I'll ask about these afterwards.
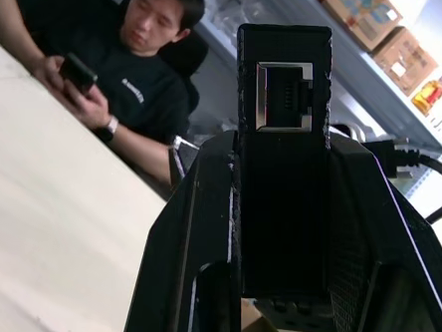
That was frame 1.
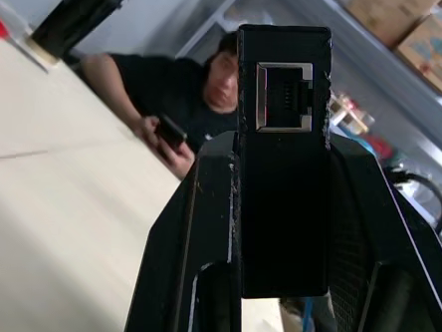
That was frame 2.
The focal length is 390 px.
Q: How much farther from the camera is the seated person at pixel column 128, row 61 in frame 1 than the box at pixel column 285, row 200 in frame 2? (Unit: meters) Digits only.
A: 1.022
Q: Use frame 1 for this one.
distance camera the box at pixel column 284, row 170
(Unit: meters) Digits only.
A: 0.084
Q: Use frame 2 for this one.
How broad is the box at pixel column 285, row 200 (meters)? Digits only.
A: 0.019
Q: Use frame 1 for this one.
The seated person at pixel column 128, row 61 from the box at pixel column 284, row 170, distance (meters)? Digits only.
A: 1.083
